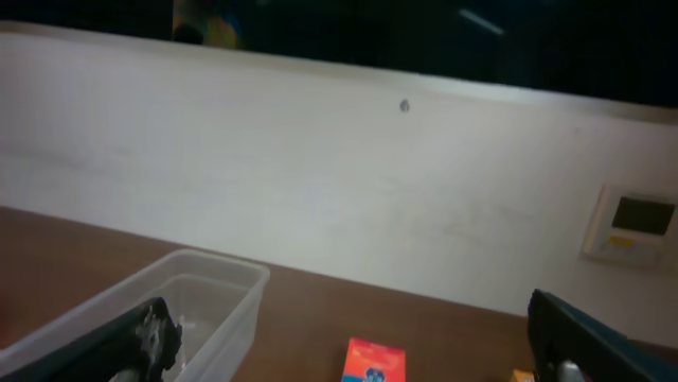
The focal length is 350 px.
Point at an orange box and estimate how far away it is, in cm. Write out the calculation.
Pixel: (373, 364)
Endpoints: (345, 359), (406, 359)
Apparent size = 406 - 345 = 61 px
Actual size ≈ 7.3 cm
Depth = focal length * actual size / apparent size = 350 * 7.3 / 61 = 41.9 cm
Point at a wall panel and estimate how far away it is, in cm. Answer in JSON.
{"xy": [635, 222], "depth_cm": 56.0}
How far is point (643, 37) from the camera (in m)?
0.540
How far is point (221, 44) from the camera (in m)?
0.637
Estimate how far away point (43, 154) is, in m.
0.728
